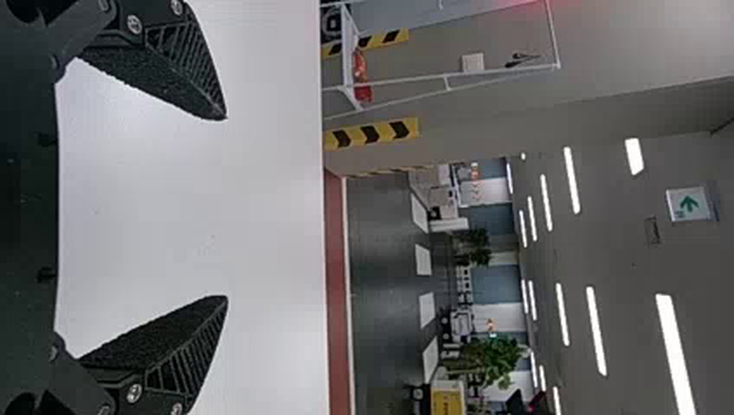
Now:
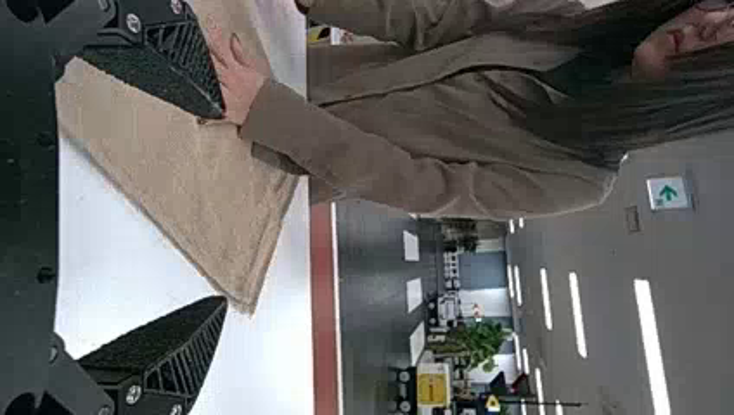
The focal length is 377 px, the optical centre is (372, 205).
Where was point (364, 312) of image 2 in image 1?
[377, 327]
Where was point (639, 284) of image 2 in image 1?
[661, 299]
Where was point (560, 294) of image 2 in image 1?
[576, 309]
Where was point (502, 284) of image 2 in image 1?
[517, 299]
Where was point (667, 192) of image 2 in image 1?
[688, 203]
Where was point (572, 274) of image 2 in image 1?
[589, 288]
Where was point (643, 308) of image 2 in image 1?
[666, 324]
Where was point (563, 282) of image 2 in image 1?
[580, 297]
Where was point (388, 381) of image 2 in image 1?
[402, 398]
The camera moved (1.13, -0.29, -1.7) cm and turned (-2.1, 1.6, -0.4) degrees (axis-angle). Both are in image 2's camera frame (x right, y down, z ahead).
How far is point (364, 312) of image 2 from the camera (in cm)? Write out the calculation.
Same point in image 1: (377, 327)
Lens distortion: small
Without the rotation = (377, 327) rotated by (2.1, -1.6, 0.4) degrees = (366, 312)
Parallax in x = 366 - 364 = 2 px, too small to triangulate
Estimated depth ≈ 396.6 cm
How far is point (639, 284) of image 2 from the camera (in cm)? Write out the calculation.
Same point in image 1: (661, 299)
Lens distortion: small
Without the rotation = (661, 299) rotated by (2.1, -1.6, 0.4) degrees = (642, 285)
Parallax in x = 642 - 639 = 3 px, too small to triangulate
Estimated depth ≈ 355.7 cm
